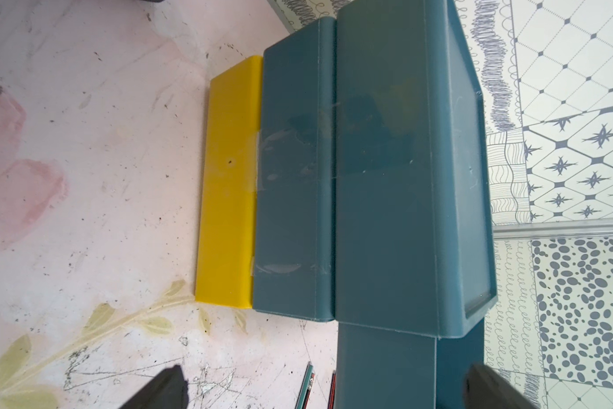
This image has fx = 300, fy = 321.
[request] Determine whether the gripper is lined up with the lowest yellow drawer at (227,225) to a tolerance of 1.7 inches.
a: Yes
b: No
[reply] b: No
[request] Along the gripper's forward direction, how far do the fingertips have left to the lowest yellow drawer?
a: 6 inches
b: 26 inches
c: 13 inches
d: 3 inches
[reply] a: 6 inches
